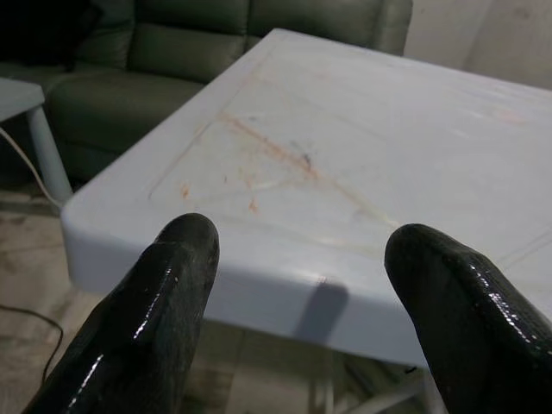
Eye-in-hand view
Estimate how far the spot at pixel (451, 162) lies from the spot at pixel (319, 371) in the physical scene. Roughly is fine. Approximately 76 cm
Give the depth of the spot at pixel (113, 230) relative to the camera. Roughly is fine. Approximately 18 cm
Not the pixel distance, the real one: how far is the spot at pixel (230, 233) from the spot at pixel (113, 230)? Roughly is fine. Approximately 6 cm
